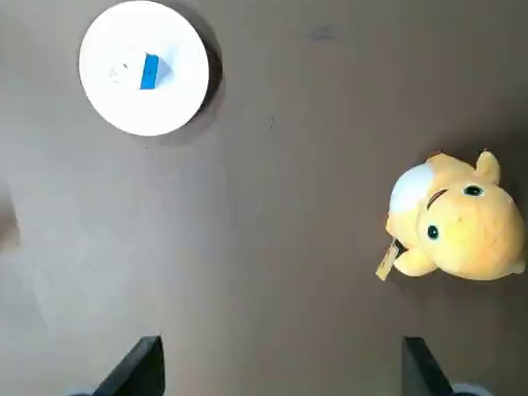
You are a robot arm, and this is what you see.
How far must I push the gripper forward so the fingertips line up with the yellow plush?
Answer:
25.5 centimeters ahead.
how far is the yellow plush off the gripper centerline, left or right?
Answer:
Just about 16.0 centimeters to the right.
